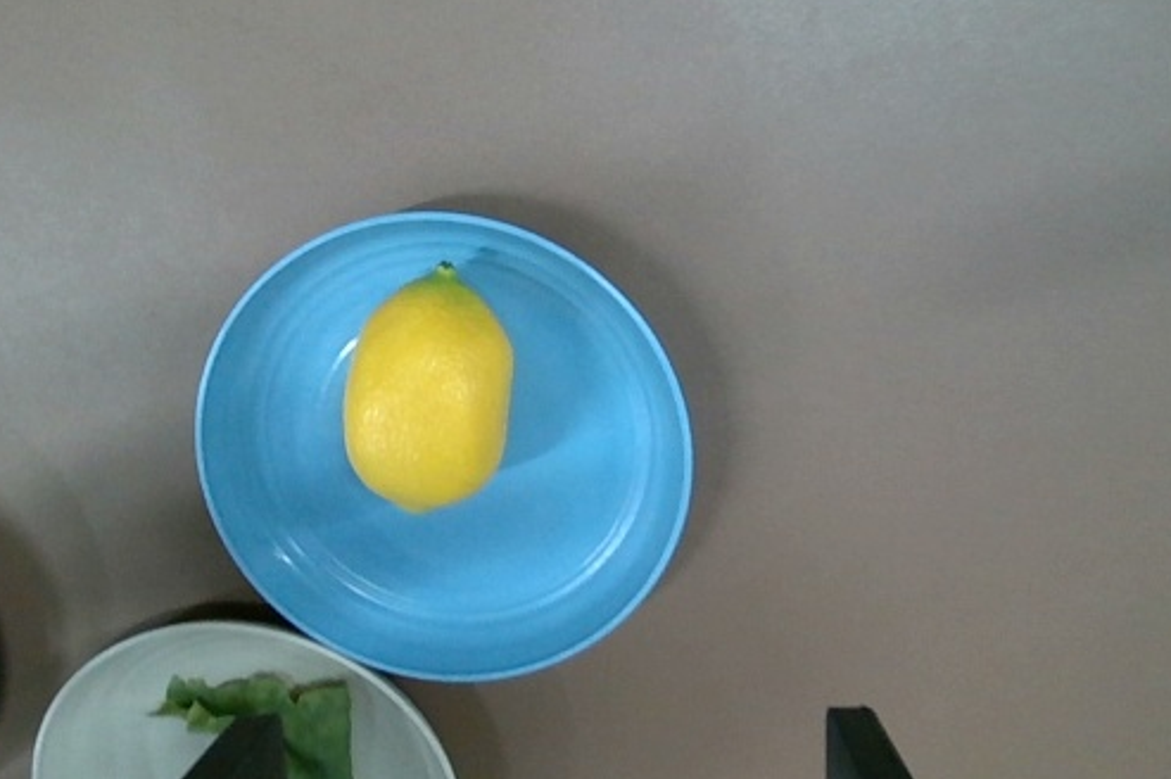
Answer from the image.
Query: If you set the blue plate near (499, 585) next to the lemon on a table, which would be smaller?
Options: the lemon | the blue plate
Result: the lemon
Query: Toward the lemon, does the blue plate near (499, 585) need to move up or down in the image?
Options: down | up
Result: up
